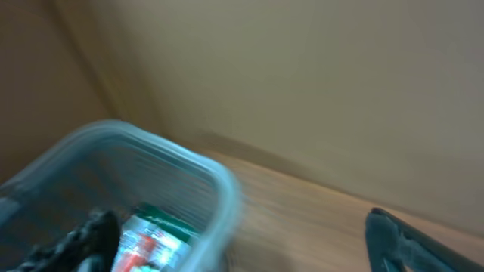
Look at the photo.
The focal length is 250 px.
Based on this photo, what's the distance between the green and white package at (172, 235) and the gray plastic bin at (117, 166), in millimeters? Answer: 183
